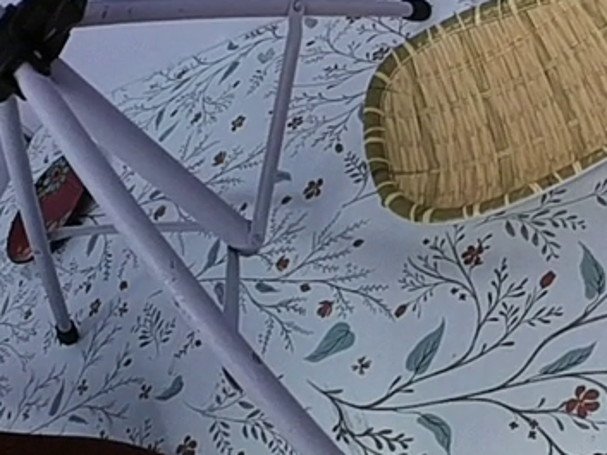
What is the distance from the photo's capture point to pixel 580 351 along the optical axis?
0.831 feet

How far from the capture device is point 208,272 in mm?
437

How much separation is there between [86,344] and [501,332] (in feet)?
1.16

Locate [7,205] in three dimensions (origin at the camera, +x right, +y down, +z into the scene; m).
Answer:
(-0.431, -0.029, 0.782)

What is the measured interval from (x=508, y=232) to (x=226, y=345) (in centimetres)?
17.8

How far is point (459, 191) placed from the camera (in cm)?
32.2

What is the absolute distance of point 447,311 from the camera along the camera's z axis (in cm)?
30.8

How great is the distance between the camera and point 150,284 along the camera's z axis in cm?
47.3

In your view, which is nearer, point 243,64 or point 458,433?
point 458,433

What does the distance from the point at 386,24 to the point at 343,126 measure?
0.11 meters

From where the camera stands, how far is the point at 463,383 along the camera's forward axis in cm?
28.0

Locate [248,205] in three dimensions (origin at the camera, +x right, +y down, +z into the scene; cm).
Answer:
(-4.3, -1.7, 45.2)

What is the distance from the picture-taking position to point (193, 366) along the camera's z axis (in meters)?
0.40

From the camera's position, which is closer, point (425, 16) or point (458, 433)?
point (458, 433)

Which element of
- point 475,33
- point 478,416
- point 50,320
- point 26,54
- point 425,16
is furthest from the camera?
point 50,320

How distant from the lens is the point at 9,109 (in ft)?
0.86

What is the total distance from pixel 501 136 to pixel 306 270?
15.0 centimetres

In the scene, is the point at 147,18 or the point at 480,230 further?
the point at 480,230

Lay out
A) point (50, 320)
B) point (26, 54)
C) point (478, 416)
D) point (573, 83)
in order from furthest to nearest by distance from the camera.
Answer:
point (50, 320)
point (573, 83)
point (478, 416)
point (26, 54)

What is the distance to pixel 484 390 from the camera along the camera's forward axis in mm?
272

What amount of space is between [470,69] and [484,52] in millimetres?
15

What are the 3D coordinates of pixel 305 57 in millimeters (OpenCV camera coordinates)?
(1, -155, 521)

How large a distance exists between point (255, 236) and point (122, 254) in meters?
0.23
